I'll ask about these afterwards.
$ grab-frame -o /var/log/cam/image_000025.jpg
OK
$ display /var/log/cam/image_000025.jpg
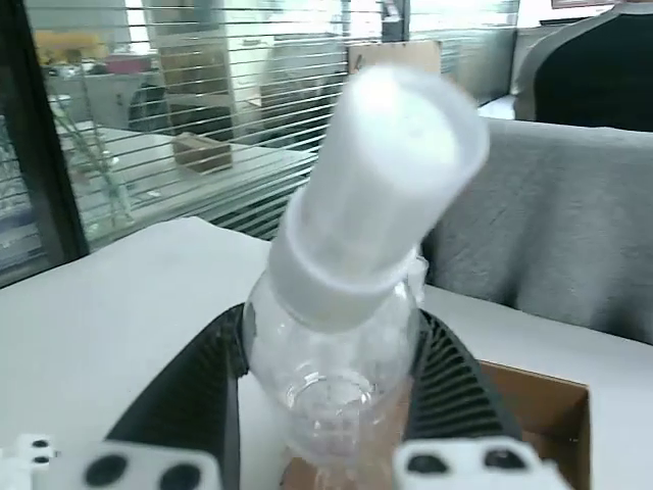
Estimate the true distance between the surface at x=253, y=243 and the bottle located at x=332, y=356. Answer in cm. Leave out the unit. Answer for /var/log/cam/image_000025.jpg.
60.5
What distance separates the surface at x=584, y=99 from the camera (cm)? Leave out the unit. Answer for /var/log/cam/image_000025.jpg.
68.8
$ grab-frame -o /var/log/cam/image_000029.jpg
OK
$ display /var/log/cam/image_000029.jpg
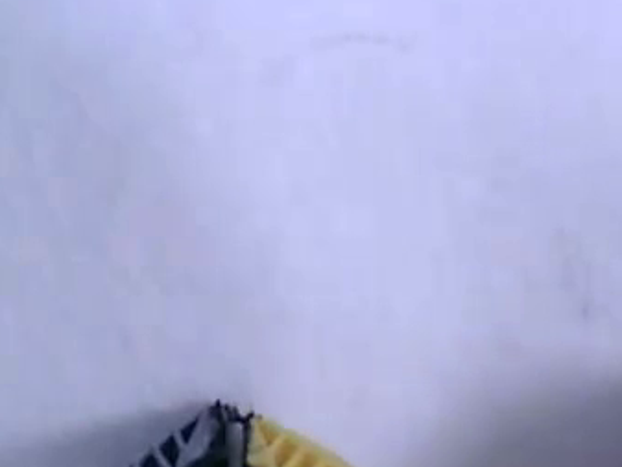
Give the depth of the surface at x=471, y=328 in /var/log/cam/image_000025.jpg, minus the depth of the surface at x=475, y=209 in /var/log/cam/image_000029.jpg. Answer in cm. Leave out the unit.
35.9
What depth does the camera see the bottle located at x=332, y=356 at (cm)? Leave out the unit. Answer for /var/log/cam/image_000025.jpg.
11.7
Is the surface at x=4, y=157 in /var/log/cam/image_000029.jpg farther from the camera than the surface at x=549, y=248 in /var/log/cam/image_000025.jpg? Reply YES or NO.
NO
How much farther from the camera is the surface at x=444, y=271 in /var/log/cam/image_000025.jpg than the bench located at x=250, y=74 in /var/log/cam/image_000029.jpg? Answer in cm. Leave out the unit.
42.5
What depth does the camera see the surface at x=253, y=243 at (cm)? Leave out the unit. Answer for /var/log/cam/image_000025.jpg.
70.8
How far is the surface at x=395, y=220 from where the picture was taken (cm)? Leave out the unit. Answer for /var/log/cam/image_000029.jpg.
14.2
